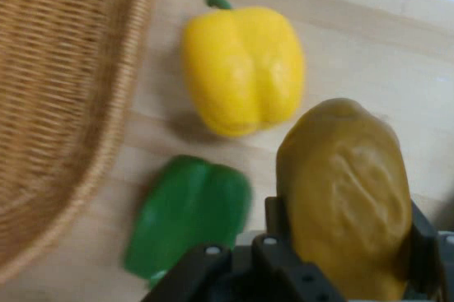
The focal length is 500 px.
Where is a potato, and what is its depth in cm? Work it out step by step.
Position in the image: (348, 201)
Edges: (285, 199), (410, 199)
Span in pixels = 410 - 285 = 125 px
Physical span ~ 4.0 cm
Distance from the camera = focal length * physical span / span in pixels = 500 * 4.0 / 125 = 16.0 cm
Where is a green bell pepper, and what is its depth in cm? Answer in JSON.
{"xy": [190, 212], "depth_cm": 28.5}
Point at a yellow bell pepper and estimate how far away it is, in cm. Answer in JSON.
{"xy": [245, 69], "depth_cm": 27.9}
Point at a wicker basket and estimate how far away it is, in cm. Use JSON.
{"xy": [49, 84], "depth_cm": 34.3}
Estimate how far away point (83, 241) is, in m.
0.335
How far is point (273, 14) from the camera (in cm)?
29.1
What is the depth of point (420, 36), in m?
0.348
